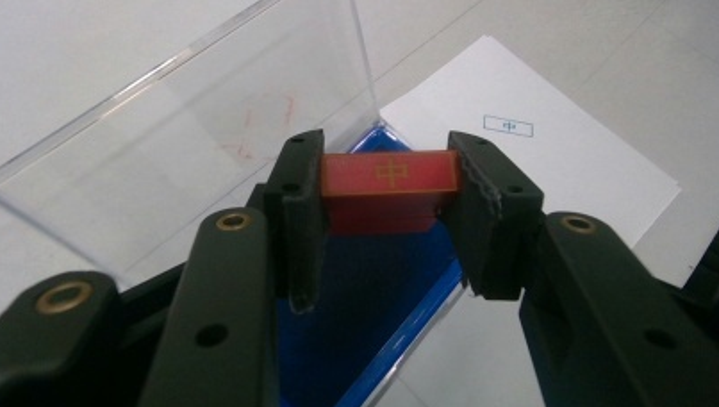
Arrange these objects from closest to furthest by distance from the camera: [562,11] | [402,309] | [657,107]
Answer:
[402,309]
[657,107]
[562,11]

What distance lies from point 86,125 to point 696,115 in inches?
12.90

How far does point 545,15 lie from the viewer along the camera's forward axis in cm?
27.2

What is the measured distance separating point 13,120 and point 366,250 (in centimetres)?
20.5

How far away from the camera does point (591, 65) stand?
0.841 feet

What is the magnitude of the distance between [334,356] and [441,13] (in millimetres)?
230

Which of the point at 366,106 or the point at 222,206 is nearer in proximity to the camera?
the point at 222,206

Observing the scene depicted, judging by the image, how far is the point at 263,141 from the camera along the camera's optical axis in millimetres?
183

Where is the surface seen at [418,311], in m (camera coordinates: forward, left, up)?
(0.168, -0.026, -0.047)

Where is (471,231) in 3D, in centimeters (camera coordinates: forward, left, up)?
(9.2, -2.7, -0.7)

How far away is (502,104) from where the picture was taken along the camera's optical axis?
0.236m

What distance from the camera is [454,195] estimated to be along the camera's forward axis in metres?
0.102

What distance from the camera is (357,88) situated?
20.5 cm

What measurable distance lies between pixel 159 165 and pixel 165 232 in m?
0.044

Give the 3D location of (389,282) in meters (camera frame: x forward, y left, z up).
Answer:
(0.173, -0.014, -0.035)

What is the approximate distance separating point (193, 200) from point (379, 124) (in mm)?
100

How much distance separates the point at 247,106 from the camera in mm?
157

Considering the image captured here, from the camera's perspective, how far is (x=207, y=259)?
2.60 inches

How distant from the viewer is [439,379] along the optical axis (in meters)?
0.172

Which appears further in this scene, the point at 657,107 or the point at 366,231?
the point at 657,107

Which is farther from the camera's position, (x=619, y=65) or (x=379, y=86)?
(x=619, y=65)

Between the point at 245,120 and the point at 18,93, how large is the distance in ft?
0.512

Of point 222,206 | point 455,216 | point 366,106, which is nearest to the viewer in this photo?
point 455,216
